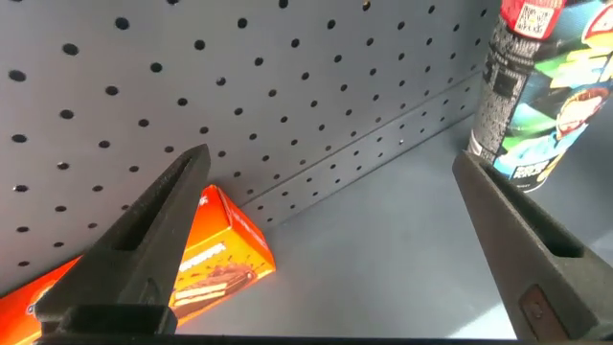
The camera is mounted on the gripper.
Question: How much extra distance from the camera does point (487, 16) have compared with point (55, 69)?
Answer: About 101 mm

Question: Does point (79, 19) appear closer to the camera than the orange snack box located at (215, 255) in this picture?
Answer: Yep

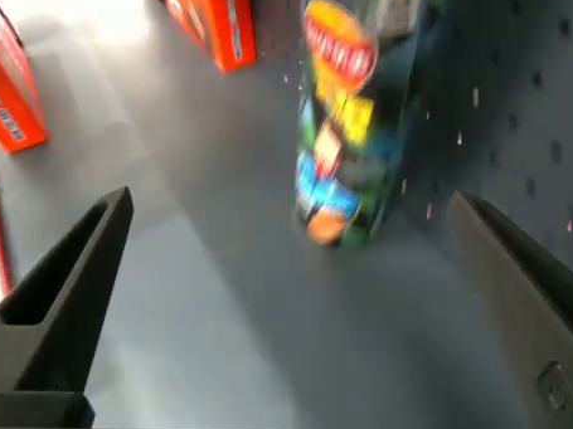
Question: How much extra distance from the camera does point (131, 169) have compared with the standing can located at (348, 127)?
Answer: About 140 mm

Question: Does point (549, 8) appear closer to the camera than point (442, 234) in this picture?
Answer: Yep

